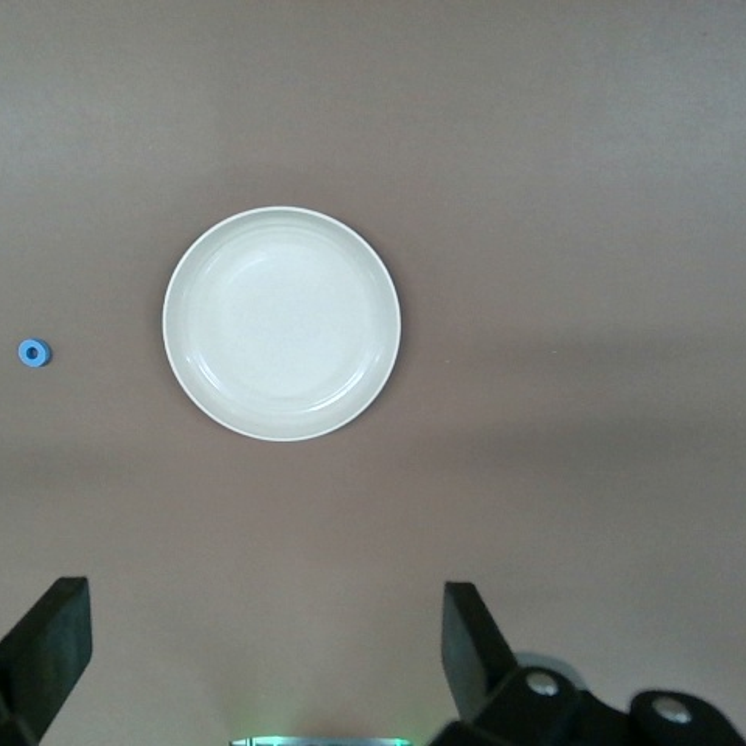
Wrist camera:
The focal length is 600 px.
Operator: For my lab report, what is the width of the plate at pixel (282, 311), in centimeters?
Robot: It measures about 19.7 cm.
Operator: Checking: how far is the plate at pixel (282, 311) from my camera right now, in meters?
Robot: Depth: 0.517 m.
